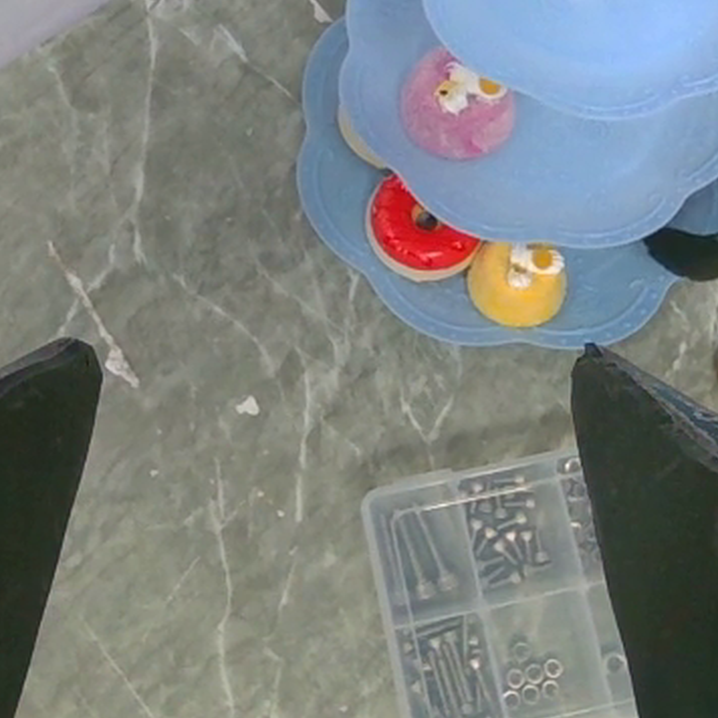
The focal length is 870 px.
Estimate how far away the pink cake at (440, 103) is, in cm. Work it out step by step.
Actual size ~ 5.3 cm
Opposite edges: (407, 82), (501, 142)
Apparent size = sqrt((501 - 407)**2 + (142 - 82)**2) = 112 px
Distance = focal length * actual size / apparent size = 870 * 5.3 / 112 = 41.2 cm
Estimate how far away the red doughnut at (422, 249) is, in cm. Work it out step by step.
Actual size ~ 6.2 cm
Opposite edges: (370, 204), (457, 272)
Apparent size = sqrt((457 - 370)**2 + (272 - 204)**2) = 110 px
Distance = focal length * actual size / apparent size = 870 * 6.2 / 110 = 49.0 cm
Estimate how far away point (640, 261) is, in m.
0.509
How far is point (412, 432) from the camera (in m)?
0.493
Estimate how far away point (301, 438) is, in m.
0.492
